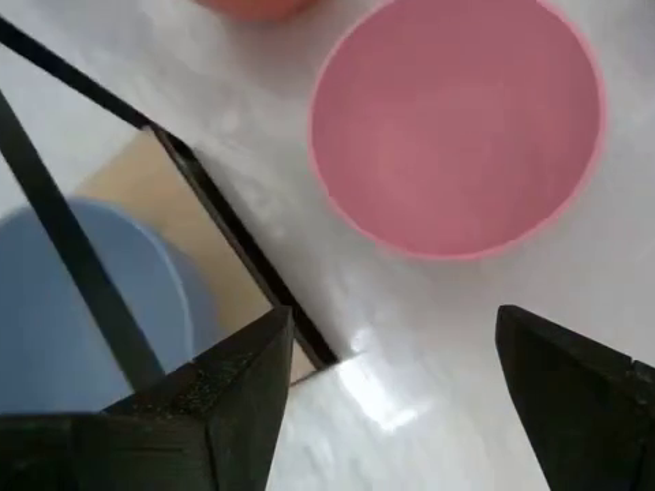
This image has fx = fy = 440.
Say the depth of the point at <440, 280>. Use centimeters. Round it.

roughly 28 centimetres

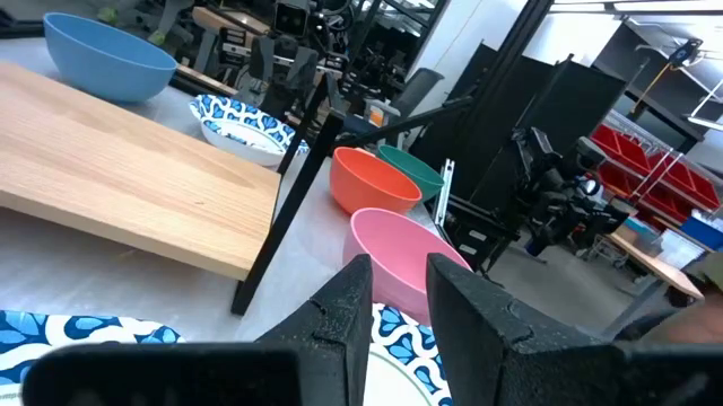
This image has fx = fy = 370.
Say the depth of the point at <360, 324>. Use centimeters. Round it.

roughly 8 centimetres

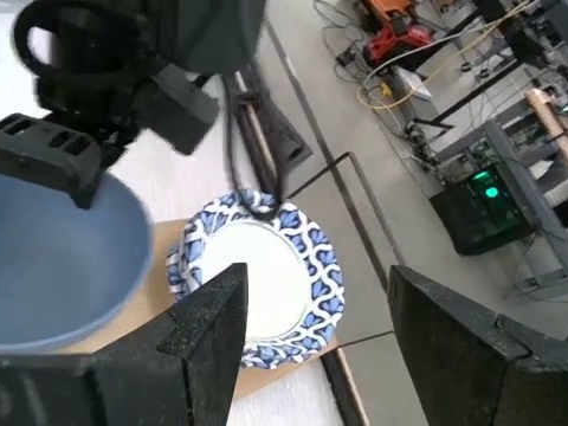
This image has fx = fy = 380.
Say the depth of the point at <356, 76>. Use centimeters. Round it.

roughly 296 centimetres

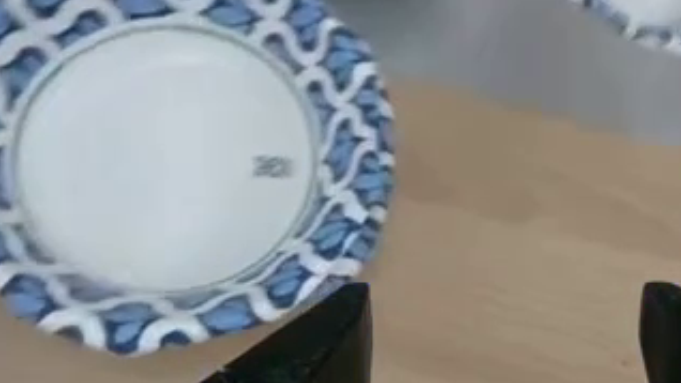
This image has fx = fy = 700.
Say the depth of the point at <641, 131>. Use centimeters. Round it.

roughly 43 centimetres

